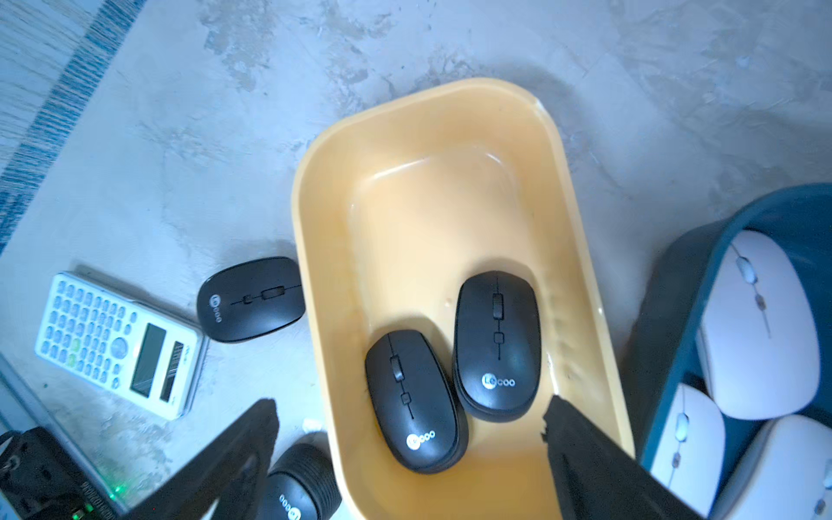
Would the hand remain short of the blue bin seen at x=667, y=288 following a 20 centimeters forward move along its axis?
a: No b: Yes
a
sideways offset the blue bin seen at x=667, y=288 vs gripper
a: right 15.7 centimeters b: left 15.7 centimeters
a
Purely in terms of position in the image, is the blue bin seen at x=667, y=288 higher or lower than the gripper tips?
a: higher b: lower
a
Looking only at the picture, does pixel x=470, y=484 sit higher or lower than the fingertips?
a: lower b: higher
a
